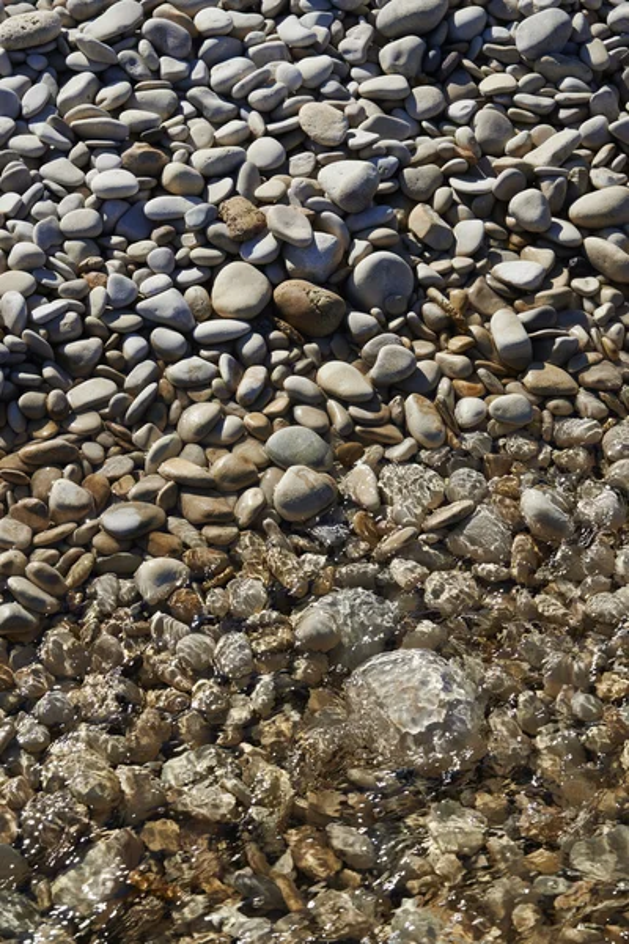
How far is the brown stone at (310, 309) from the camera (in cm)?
364.1
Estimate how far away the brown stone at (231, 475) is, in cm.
340.6
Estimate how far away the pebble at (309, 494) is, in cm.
335.9
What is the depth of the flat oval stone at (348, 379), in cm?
357.4
